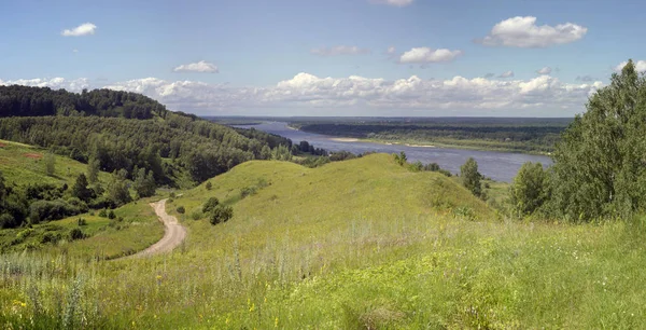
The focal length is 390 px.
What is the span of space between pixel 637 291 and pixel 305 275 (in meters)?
5.72

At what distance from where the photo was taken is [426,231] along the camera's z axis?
11.7 m

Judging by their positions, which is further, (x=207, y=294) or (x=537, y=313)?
(x=207, y=294)

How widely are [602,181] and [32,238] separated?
7167cm

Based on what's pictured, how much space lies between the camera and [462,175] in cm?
7362

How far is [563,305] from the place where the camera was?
17.2 ft

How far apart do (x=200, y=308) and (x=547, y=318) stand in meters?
5.32

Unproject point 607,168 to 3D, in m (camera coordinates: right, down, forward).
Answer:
(14.57, 0.19, 19.73)

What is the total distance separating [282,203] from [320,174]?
10.4 meters

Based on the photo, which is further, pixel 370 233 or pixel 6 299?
pixel 370 233

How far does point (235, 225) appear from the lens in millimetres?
39406

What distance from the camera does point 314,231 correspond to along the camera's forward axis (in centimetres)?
1936

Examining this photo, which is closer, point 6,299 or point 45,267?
point 6,299

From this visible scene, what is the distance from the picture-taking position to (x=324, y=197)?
39.5m

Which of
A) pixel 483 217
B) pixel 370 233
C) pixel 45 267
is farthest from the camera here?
pixel 483 217

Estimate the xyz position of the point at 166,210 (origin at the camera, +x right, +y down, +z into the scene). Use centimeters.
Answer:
(-3246, 948, 7994)

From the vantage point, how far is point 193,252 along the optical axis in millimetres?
18672

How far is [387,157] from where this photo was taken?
49875 millimetres

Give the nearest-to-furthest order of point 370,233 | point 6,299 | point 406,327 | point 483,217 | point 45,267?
1. point 406,327
2. point 6,299
3. point 45,267
4. point 370,233
5. point 483,217

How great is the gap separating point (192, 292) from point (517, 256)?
6.52m

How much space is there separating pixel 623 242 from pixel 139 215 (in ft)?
274

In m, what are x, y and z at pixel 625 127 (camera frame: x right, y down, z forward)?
(15.66, -1.93, 20.00)

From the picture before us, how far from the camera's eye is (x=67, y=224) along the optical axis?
73.1m
